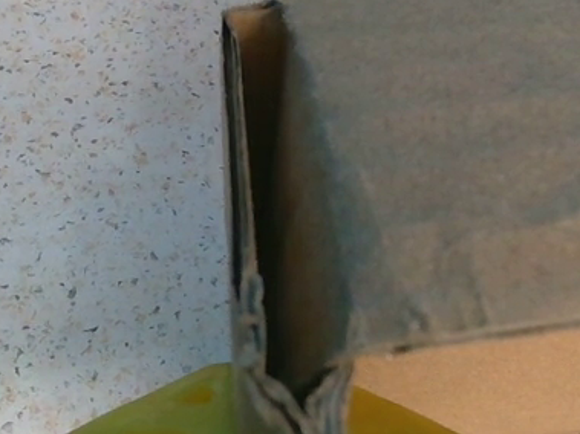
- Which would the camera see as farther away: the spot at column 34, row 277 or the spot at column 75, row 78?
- The spot at column 75, row 78
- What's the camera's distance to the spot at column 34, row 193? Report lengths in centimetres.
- Approx. 23.9 cm
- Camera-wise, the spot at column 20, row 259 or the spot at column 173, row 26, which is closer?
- The spot at column 20, row 259
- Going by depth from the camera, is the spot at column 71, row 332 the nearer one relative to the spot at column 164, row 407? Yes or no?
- No
